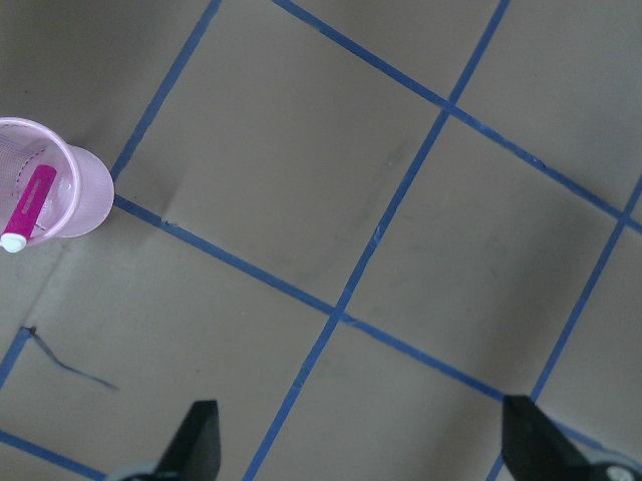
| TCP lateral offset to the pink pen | Left by 22.0 cm. |
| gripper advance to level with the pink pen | 15.9 cm. |
